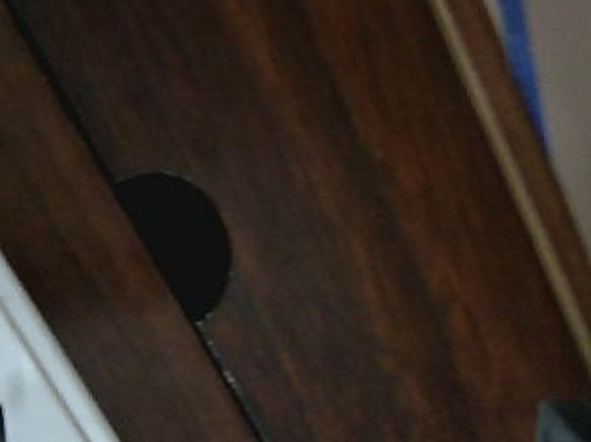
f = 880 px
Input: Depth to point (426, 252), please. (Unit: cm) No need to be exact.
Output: 24 cm
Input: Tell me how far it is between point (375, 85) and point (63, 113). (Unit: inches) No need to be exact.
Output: 3 in
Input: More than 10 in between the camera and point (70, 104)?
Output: no
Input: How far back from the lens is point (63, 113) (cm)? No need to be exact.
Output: 19 cm
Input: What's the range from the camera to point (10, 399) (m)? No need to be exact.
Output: 0.16 m
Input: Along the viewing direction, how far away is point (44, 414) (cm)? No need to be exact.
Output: 16 cm
